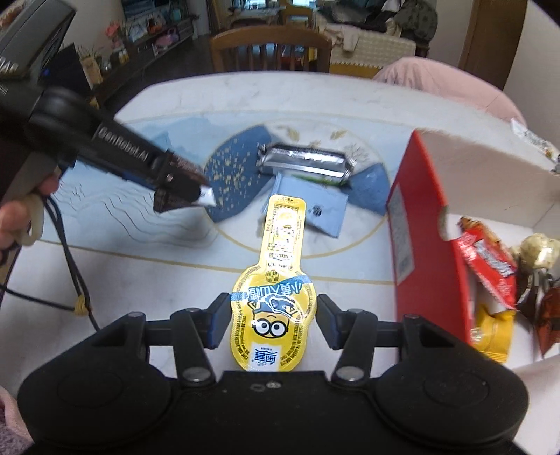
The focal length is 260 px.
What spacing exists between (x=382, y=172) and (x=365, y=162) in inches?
1.12

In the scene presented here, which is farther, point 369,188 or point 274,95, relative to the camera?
point 274,95

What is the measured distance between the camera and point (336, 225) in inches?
10.71

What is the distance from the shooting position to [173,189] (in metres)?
0.161

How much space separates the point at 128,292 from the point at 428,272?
28.2 centimetres

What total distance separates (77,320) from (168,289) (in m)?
0.127

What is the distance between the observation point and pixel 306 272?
0.249 m

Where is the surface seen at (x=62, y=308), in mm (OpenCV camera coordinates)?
(-260, 85, 230)

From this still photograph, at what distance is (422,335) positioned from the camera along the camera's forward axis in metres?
0.078

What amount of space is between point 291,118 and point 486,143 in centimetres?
40.0

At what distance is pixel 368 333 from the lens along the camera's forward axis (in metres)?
0.078

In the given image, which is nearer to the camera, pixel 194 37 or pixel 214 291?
pixel 214 291

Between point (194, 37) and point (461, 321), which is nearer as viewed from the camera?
point (461, 321)

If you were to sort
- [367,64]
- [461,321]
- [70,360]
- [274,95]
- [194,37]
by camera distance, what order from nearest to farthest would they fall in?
[70,360]
[461,321]
[274,95]
[367,64]
[194,37]

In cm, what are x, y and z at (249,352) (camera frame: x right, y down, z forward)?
(-1.3, 5.8, 12.4)

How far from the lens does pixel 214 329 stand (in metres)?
0.099

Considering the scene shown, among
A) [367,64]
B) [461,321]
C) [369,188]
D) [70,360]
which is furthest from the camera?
[367,64]

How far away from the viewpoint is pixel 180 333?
76 millimetres

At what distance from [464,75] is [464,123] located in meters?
0.298

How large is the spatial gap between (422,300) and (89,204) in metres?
0.429

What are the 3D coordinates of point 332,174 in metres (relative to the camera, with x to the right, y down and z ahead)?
(0.067, -0.075, 0.295)

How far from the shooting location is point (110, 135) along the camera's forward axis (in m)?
0.098

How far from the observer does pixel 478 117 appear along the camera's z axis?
42.2cm
